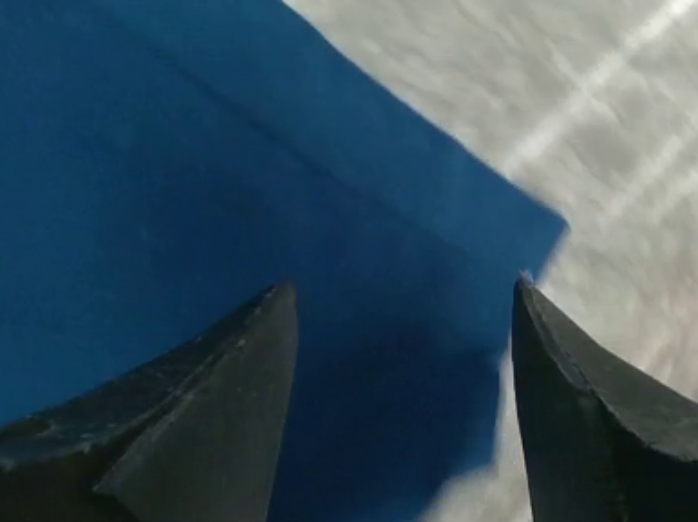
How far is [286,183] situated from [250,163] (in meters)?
0.010

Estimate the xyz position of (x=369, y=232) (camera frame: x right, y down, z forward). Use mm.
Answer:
(6, -7, 180)

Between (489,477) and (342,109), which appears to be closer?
(342,109)

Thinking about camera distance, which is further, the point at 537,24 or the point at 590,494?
the point at 537,24

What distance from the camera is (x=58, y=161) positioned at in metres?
0.140

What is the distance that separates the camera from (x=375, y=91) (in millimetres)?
168

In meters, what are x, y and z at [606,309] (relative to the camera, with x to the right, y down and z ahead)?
(0.089, 0.017, 0.239)

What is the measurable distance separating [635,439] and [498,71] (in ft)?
0.442

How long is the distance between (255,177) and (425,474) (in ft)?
0.356

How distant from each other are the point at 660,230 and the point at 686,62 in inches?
2.31

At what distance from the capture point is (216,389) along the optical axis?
9.8cm

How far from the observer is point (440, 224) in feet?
0.623

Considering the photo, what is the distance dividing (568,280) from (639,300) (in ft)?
0.135

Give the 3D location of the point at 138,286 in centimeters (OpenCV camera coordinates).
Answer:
(-4.4, 0.5, 15.6)

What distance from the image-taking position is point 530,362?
11.7cm

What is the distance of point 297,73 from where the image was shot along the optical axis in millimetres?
157

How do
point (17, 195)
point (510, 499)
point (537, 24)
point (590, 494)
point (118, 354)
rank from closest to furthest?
point (590, 494), point (17, 195), point (118, 354), point (537, 24), point (510, 499)

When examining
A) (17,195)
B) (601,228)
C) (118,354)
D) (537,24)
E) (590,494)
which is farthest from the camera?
(601,228)

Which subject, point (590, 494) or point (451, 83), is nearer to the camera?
point (590, 494)

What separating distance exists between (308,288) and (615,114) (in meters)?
0.112

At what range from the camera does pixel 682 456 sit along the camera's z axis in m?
0.058

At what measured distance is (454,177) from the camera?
18.7cm

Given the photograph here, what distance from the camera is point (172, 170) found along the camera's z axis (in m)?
0.151
